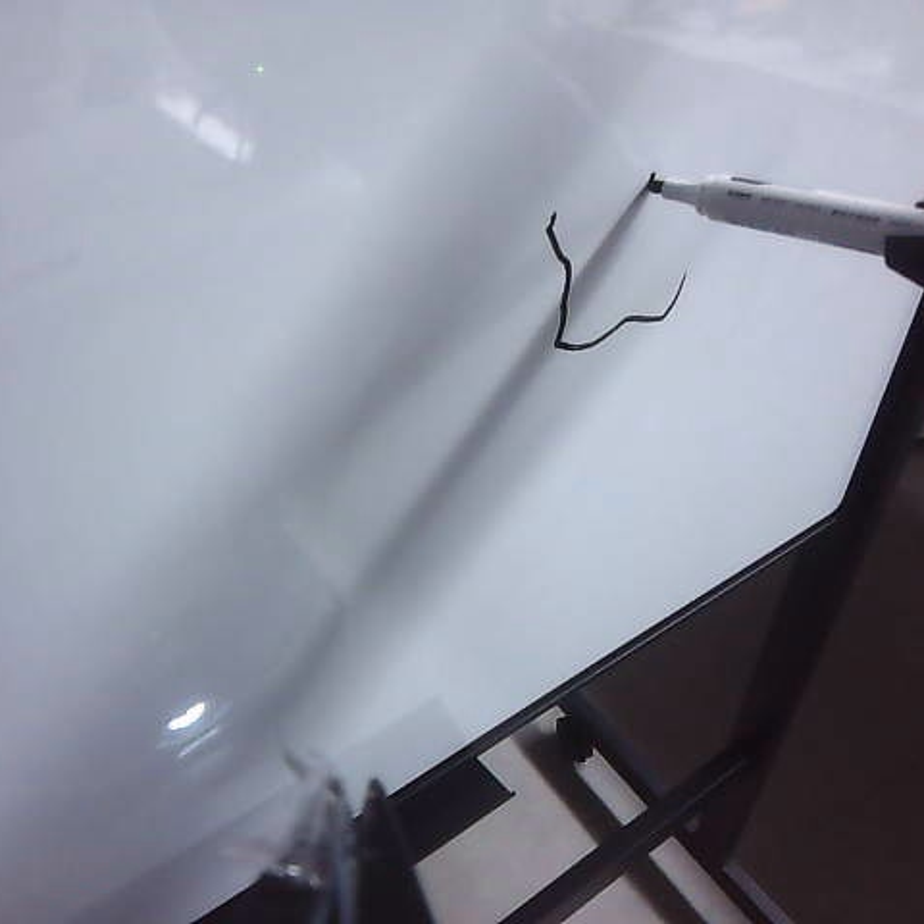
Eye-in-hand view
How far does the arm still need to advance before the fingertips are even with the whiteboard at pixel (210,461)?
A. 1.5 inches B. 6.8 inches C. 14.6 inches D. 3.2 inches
B. 6.8 inches
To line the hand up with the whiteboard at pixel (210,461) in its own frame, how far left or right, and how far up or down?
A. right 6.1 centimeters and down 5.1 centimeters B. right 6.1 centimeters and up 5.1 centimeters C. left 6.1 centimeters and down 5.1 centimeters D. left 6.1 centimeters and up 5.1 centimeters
C. left 6.1 centimeters and down 5.1 centimeters
